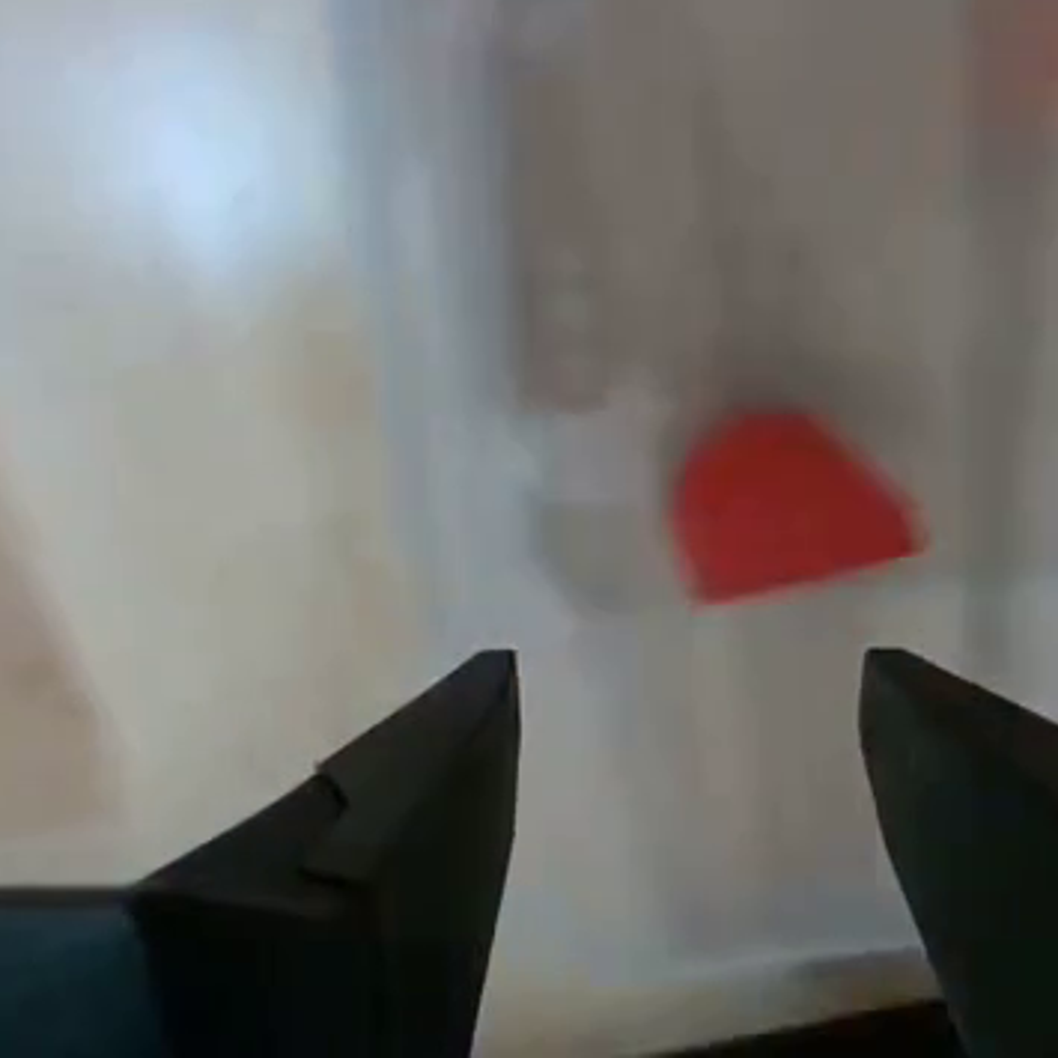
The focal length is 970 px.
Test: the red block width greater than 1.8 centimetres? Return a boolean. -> true
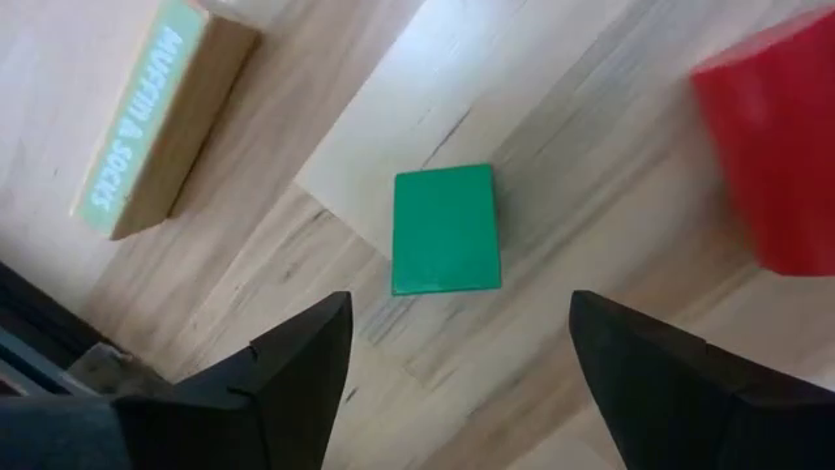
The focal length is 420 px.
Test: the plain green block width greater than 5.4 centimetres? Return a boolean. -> false
